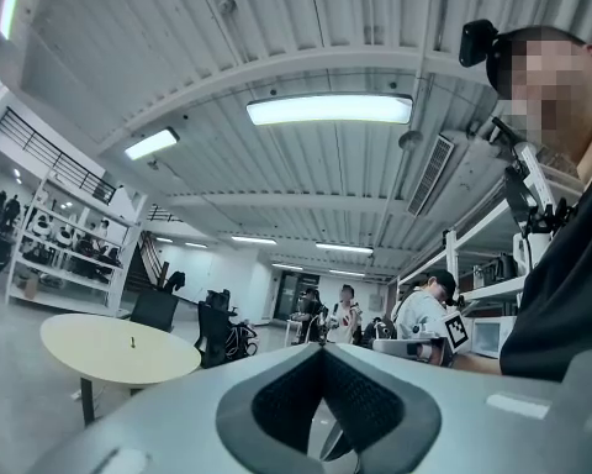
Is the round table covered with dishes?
No, there are no dishes on the round table.
In this picture, how far from the camera is the strip light near x=328, y=111 in meters?
1.18 meters
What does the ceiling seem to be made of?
Corrugated metal
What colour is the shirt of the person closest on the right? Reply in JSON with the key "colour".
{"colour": "black"}
